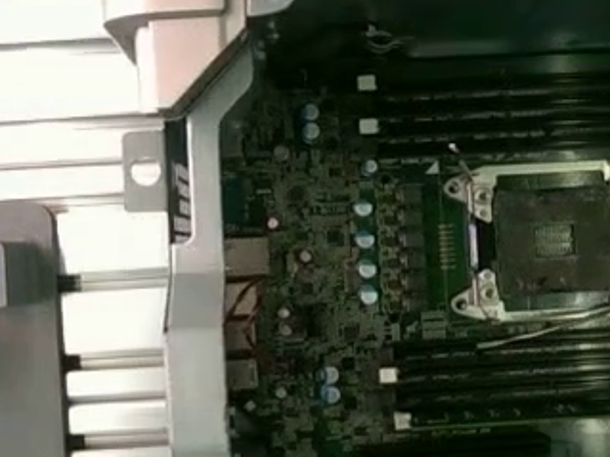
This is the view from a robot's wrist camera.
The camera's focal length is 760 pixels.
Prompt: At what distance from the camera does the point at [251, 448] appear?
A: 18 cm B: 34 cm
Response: B

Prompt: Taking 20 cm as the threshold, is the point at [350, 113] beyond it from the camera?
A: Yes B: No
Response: A

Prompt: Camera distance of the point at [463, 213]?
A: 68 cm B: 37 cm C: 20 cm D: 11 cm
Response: B

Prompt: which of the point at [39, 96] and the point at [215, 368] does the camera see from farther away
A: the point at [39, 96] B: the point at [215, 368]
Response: A

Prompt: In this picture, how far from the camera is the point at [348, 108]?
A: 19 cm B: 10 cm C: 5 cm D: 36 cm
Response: D

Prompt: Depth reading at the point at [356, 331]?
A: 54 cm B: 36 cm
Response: B

